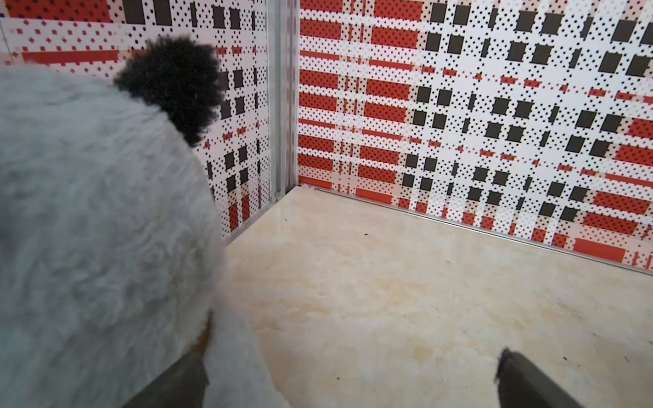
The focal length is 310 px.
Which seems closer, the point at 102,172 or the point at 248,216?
the point at 102,172

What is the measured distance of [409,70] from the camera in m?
0.451

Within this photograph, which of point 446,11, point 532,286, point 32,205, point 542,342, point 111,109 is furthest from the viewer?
point 446,11

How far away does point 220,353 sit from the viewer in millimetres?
134

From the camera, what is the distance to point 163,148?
0.102 metres

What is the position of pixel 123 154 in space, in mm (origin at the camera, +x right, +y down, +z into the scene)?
(-57, -13, 91)

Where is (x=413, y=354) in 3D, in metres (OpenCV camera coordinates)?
(0.078, 0.125, 0.275)

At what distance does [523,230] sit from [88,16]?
591 mm

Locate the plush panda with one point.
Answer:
(47,231)

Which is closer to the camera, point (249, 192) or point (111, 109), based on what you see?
point (111, 109)

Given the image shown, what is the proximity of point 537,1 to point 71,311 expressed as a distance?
0.503 meters

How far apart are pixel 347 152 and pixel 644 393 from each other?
44.2 cm

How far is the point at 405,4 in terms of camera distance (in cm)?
41.5

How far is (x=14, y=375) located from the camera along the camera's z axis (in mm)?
76

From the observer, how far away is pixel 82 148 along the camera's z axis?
0.085 meters

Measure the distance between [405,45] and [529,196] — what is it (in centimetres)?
29.2

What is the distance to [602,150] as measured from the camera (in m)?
0.403

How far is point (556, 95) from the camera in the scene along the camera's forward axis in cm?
39.7
